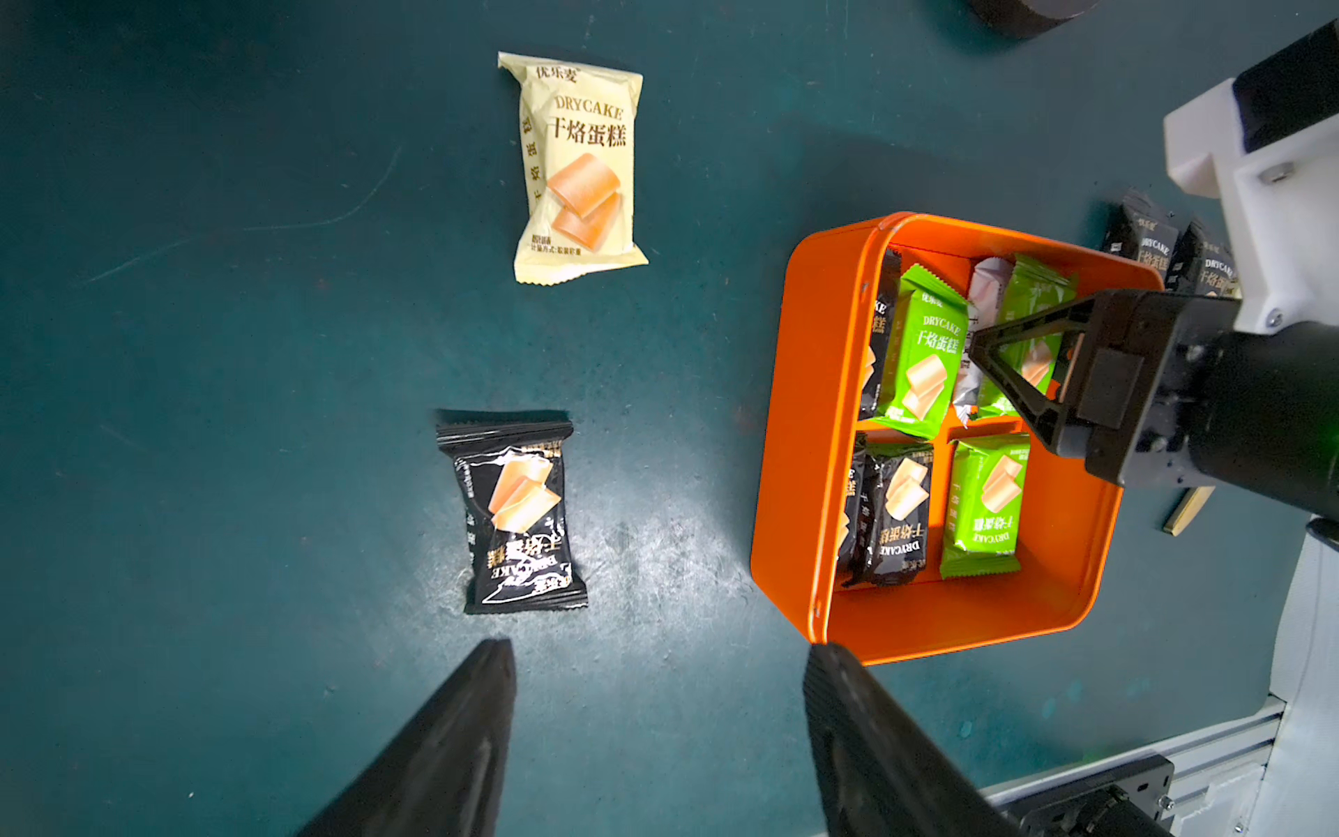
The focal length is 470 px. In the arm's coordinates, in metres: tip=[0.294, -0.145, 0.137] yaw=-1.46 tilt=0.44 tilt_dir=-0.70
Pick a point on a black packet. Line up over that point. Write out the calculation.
Black packet: at (515, 515)
Going straight down, the gripper lands at: (573, 480)
Gap right in the picture: about -0.026 m
Gap up in the picture: about -0.006 m
Picture right, in the arm's axes = (cos(yaw), sin(yaw)) = (cos(-1.46), sin(-1.46)) = (0.111, -0.994)
Picture up, in the arm's axes = (-sin(yaw), cos(yaw)) = (0.994, 0.111)
Move = gap right * picture right + gap up * picture up = -0.026 * (0.111, -0.994) + (-0.006) * (0.994, 0.111) = (-0.009, 0.025) m
Target = tip + move = (0.294, -0.145) + (-0.009, 0.025) = (0.285, -0.120) m
Length of the move = sqrt((-0.009)^2 + 0.025^2) = 0.027 m
Lined up before the move (within 0.02 m)? 0.027 >= 0.02, so no
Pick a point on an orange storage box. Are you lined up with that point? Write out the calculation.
Orange storage box: at (791, 435)
Going straight down, the gripper lands at: (573, 480)
Gap right in the picture: about 0.097 m
Gap up in the picture: about 0.017 m
Picture right, in the arm's axes = (cos(yaw), sin(yaw)) = (cos(-1.46), sin(-1.46)) = (0.111, -0.994)
Picture up, in the arm's axes = (-sin(yaw), cos(yaw)) = (0.994, 0.111)
Move = gap right * picture right + gap up * picture up = 0.097 * (0.111, -0.994) + 0.017 * (0.994, 0.111) = (0.028, -0.095) m
Target = tip + move = (0.294, -0.145) + (0.028, -0.095) = (0.322, -0.240) m
Length of the move = sqrt(0.028^2 + (-0.095)^2) = 0.099 m
Lined up (within 0.02 m)? 0.099 >= 0.02, so no
